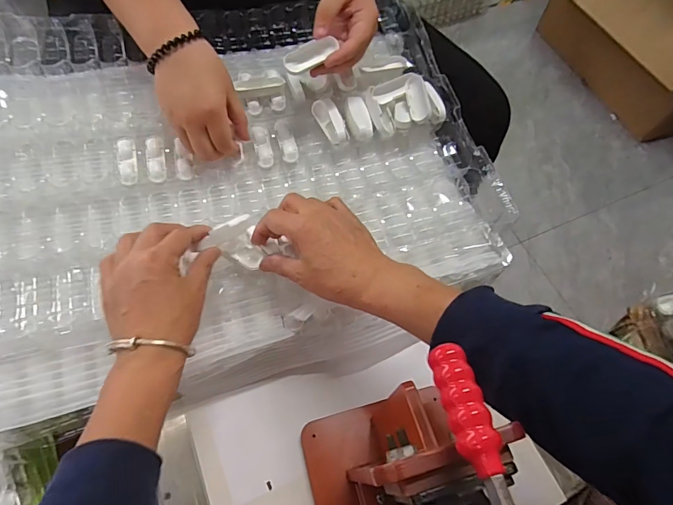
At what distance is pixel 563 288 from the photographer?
109.2 centimetres

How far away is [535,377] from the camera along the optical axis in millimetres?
248

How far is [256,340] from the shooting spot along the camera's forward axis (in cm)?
40.6

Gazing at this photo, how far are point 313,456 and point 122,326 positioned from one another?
0.745ft

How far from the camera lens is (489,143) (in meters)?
0.706

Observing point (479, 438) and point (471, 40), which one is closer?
point (479, 438)

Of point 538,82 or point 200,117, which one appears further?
point 538,82

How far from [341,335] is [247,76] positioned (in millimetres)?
348

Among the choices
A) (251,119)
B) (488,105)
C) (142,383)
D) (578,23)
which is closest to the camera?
(142,383)

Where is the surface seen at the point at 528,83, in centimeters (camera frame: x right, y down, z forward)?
(67.9, -59.9, 145.4)

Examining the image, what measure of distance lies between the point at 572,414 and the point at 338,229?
21.2 centimetres

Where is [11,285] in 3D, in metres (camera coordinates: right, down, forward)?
(-0.319, 0.032, 0.400)

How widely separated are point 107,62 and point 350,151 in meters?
0.315

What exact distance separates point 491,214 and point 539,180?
0.906 m

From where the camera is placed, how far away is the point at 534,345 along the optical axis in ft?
0.820

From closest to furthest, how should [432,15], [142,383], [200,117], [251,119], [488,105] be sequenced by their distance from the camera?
1. [142,383]
2. [200,117]
3. [251,119]
4. [488,105]
5. [432,15]

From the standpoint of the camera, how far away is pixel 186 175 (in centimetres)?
48.0

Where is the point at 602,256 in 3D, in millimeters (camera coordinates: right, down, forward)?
(730, 10, 1140)

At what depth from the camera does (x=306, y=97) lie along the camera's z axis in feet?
1.748

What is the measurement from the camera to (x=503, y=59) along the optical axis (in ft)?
5.044

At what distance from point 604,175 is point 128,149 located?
137.5 cm

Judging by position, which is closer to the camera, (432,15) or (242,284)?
(242,284)

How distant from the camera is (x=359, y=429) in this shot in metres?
0.422
